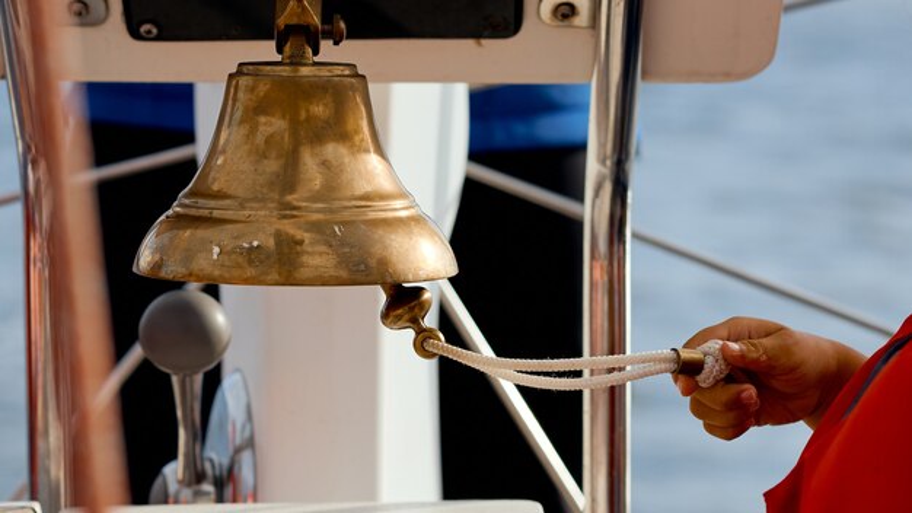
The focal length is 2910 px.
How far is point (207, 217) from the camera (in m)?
1.769
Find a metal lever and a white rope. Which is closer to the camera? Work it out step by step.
Metal lever: pixel (185, 359), depth ~ 229.3 cm
White rope: pixel (586, 382), depth ~ 191.1 cm
Comparison: 191.1 < 229.3
Closer to the camera: white rope
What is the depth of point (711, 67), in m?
2.142
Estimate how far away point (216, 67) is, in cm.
216.1
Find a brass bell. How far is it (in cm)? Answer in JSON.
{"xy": [295, 191], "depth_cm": 176.9}
